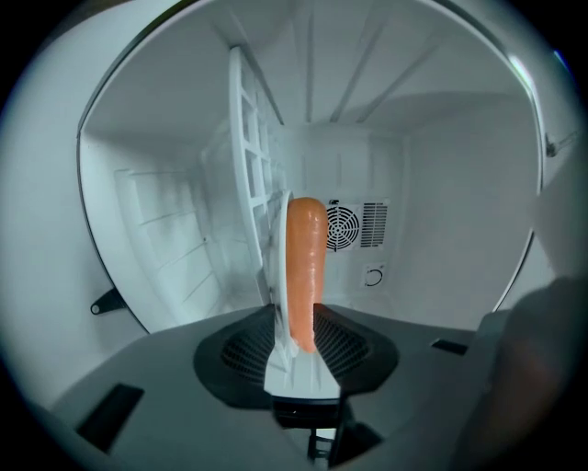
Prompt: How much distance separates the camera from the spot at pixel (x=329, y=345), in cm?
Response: 7.9 cm

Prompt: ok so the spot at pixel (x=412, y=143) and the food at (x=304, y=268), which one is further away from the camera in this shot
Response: the spot at pixel (x=412, y=143)

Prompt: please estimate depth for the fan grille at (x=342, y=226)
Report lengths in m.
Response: 0.246 m

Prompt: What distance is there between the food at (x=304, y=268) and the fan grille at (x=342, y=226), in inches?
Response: 6.1 in

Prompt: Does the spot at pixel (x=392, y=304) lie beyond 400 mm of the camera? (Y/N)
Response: N

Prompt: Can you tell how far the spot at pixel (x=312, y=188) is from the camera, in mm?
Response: 227 mm

